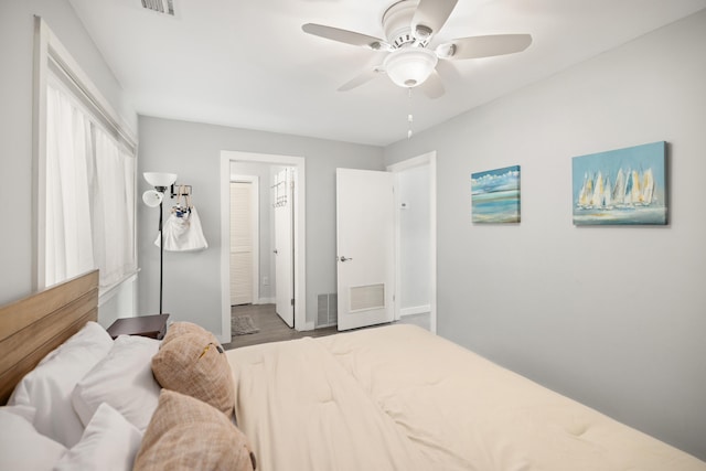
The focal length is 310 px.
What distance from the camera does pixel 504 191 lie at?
2709 millimetres

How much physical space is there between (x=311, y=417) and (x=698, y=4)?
277cm

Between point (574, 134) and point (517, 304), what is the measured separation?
4.53 feet

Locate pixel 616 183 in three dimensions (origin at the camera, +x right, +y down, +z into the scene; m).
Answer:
(1.67, -0.33, 1.97)

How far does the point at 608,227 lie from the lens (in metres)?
2.04

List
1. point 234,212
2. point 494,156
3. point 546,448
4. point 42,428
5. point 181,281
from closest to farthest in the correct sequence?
1. point 42,428
2. point 546,448
3. point 494,156
4. point 181,281
5. point 234,212

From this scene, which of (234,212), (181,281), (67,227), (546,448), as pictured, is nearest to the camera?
(546,448)

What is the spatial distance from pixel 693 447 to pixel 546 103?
7.55 feet

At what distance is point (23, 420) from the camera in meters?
0.79

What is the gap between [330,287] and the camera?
4.12 meters

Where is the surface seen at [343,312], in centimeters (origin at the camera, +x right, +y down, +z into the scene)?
(-12, 99, 398)

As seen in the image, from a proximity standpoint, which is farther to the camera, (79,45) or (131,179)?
(131,179)

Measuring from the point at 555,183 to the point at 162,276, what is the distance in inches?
146

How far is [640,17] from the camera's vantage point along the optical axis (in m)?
1.70

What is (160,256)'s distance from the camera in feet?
10.7

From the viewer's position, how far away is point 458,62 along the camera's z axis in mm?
2170

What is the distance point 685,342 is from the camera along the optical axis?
1719 millimetres

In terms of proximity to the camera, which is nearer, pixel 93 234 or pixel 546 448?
pixel 546 448

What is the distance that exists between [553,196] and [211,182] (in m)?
3.29

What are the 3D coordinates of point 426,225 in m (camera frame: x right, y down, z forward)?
(1.15, -0.16, 4.87)

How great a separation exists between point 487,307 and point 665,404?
1.28m

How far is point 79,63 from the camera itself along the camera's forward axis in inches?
68.2

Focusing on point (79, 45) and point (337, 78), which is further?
point (337, 78)
